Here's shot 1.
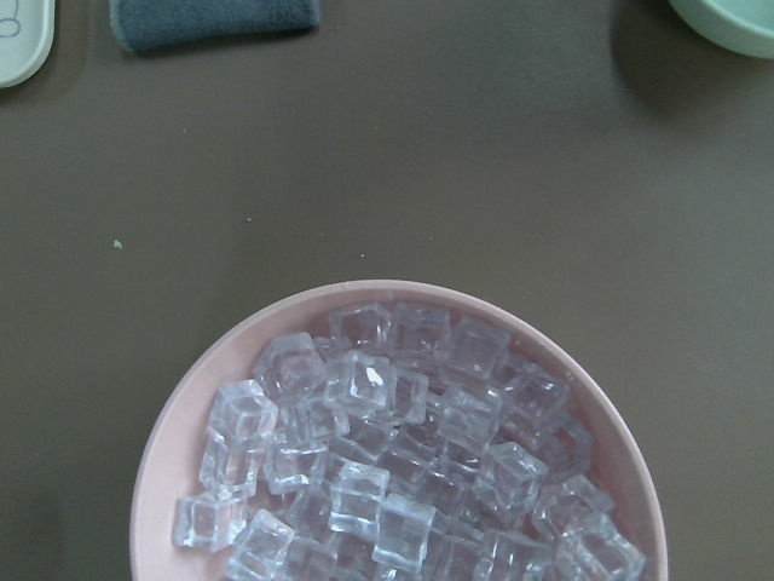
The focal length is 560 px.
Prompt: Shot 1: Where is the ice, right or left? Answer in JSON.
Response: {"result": "left"}

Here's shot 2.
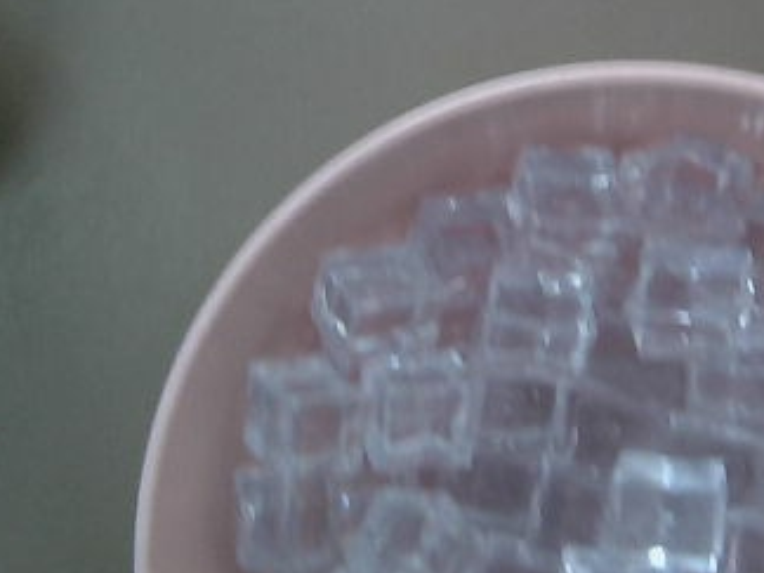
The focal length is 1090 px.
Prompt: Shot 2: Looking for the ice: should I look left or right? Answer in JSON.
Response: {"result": "right"}

